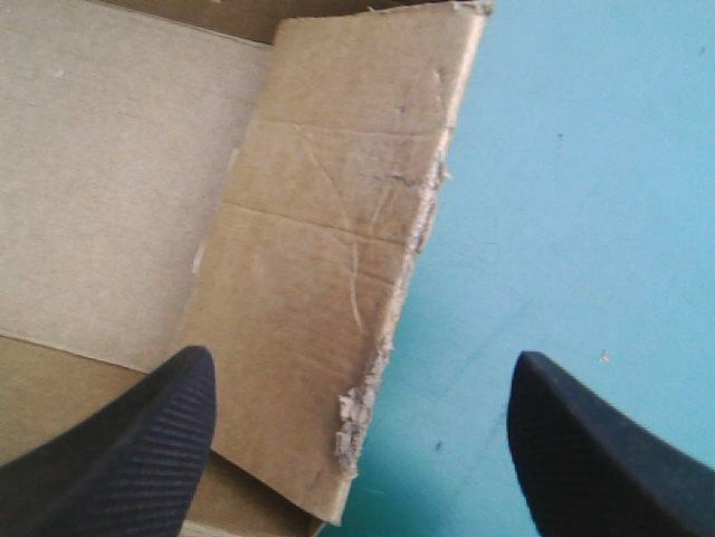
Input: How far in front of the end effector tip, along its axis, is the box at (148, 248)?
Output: 15.5 cm ahead.
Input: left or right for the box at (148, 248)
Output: Left for the box at (148, 248).
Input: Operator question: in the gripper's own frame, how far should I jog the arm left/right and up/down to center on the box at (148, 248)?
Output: Shift 10.6 cm left and 2.8 cm down.
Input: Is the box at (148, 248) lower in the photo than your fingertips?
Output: No.
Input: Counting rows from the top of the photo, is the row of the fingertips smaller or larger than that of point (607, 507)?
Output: The row number is smaller for the fingertips.
